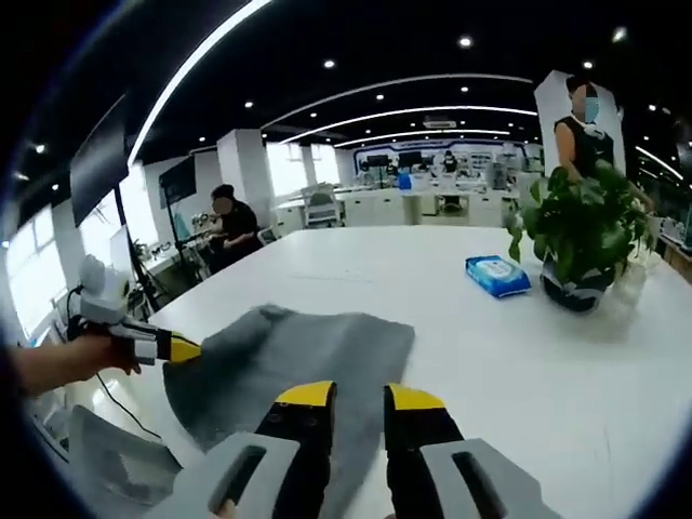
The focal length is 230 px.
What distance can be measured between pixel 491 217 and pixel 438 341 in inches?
100.84

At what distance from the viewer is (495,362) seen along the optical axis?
0.283 metres

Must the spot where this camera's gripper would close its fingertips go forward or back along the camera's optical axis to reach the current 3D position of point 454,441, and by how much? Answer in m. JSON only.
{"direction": "back", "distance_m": 0.072}

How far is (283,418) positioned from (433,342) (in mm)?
329

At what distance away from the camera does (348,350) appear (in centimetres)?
36.9

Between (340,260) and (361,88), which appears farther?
(361,88)

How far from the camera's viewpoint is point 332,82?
2670 millimetres

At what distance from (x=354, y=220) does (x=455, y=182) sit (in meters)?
1.498

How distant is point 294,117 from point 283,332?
4906 millimetres

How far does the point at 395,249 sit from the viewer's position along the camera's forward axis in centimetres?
79.1

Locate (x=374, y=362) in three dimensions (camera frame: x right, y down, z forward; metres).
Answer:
(0.029, 0.132, 0.334)

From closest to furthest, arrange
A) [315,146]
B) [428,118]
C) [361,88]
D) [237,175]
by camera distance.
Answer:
[361,88] → [237,175] → [428,118] → [315,146]

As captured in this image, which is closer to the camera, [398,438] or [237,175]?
[398,438]

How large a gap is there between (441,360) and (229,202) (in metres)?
2.191

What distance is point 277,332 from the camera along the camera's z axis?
437 mm

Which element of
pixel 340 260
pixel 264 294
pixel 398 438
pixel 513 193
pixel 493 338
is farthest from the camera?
pixel 513 193

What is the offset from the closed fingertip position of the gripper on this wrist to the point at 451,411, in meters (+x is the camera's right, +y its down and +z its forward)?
(0.108, 0.113, 0.104)

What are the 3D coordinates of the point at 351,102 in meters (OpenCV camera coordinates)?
(-0.082, -3.429, 3.529)

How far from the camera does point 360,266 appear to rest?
693mm

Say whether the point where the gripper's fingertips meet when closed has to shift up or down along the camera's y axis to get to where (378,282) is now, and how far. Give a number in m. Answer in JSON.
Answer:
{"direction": "up", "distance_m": 0.040}

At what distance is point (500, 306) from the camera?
403mm

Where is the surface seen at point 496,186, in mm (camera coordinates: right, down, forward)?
(1980, -1272, 2598)

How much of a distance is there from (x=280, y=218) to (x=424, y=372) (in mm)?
3398

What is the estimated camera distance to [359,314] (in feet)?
1.413

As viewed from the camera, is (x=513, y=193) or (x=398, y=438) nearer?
(x=398, y=438)

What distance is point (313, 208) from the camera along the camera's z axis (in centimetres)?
295.2

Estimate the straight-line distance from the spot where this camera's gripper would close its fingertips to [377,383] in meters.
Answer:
0.196
